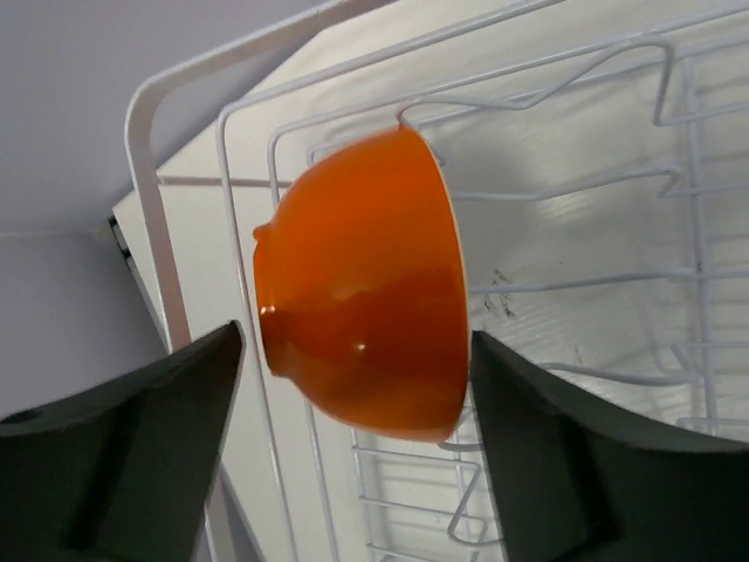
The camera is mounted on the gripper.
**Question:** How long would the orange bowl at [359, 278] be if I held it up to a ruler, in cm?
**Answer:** The span of the orange bowl at [359, 278] along its longest direction is 9 cm.

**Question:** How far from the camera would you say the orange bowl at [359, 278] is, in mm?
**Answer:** The orange bowl at [359, 278] has a depth from the camera of 124 mm.

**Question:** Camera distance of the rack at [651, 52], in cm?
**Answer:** The rack at [651, 52] has a depth from the camera of 19 cm.

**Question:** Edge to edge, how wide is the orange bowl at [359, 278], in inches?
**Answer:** Measured across, the orange bowl at [359, 278] comes to 2 in.

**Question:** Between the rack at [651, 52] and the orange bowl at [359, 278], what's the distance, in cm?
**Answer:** A straight line from the rack at [651, 52] to the orange bowl at [359, 278] would be 17 cm long.

